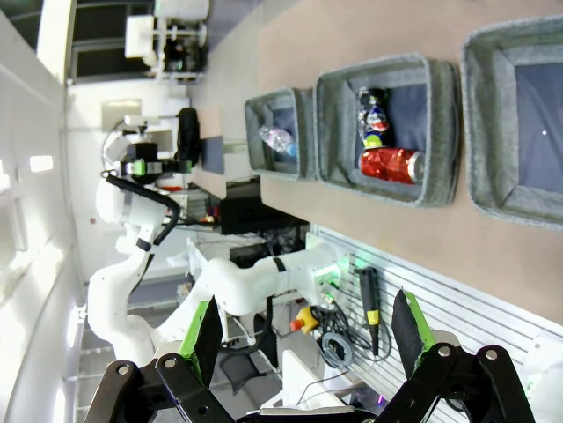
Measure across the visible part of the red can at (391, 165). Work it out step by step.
Physical span ≈ 5.3 cm
Edge pixels: (389, 180), (394, 148)
Span in the image = sqrt((394 - 389)^2 + (180 - 148)^2) = 32 px
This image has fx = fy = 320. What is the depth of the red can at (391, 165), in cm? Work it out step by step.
Distance from the camera = focal length * physical span / span in the image = 320 * 5.3 / 32 = 53.0 cm
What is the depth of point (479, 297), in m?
0.558
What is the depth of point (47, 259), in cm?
330.4
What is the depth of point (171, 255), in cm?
282.8
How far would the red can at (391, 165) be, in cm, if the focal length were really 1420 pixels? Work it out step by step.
Distance from the camera = focal length * physical span / span in the image = 1420 * 5.3 / 32 = 235.2 cm
